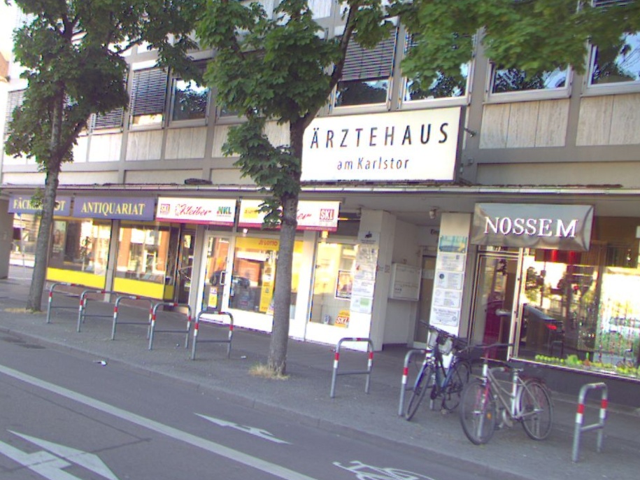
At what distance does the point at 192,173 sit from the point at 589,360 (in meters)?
10.5

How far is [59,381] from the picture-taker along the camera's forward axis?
835cm

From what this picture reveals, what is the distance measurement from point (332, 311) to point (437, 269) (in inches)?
105

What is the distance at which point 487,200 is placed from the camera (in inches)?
461

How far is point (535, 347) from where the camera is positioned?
17229mm

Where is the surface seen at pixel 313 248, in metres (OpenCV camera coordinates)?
(-0.18, 0.19, 15.78)

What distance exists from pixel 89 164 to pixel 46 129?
316 centimetres

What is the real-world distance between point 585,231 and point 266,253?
771 centimetres

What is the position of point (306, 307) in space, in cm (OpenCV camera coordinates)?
(-34, 148, 1573)

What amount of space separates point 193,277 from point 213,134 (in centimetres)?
562

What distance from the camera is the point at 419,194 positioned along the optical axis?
12.3 m

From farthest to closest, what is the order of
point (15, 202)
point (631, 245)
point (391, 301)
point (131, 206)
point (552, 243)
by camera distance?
point (15, 202), point (131, 206), point (391, 301), point (631, 245), point (552, 243)

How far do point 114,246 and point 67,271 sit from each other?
2.53 m

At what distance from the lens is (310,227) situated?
1393 centimetres

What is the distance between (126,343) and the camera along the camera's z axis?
40.1 ft

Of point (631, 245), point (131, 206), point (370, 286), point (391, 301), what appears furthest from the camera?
point (131, 206)

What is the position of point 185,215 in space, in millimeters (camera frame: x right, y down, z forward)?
(-3194, -543, 16033)

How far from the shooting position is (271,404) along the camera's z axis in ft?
27.6

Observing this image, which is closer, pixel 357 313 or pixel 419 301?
pixel 357 313

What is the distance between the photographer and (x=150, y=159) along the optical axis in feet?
63.6

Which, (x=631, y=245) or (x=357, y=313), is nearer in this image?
(x=631, y=245)

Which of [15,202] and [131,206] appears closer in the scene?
[131,206]

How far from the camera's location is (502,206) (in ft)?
38.4
